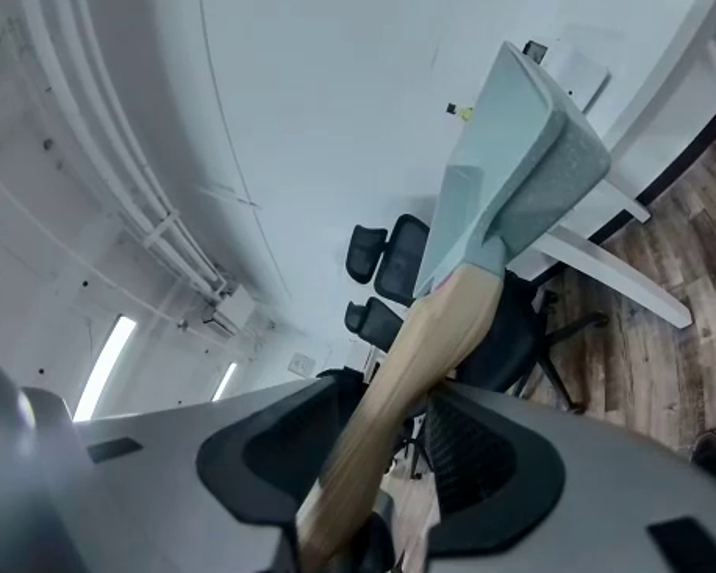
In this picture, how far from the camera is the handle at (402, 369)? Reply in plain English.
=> Seen from the camera, the handle at (402, 369) lies at a depth of 0.10 metres.
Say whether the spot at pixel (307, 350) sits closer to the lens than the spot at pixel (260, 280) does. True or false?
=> False.
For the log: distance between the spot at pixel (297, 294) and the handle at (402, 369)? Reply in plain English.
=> The 3D distance between the spot at pixel (297, 294) and the handle at (402, 369) comes to 3.41 metres.
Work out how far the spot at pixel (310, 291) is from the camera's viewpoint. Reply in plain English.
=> The spot at pixel (310, 291) has a depth from the camera of 3.07 metres.
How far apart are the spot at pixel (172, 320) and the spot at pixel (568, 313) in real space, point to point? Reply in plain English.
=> The straight-line distance between the spot at pixel (172, 320) and the spot at pixel (568, 313) is 3.90 metres.
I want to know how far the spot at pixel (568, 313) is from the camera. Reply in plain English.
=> Along the camera's viewing axis, the spot at pixel (568, 313) is 0.94 metres out.
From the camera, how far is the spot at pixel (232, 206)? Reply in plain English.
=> Relative to the camera, the spot at pixel (232, 206) sits at a depth of 2.00 metres.
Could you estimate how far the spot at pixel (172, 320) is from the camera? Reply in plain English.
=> In this image, the depth of the spot at pixel (172, 320) is roughly 2.67 metres.
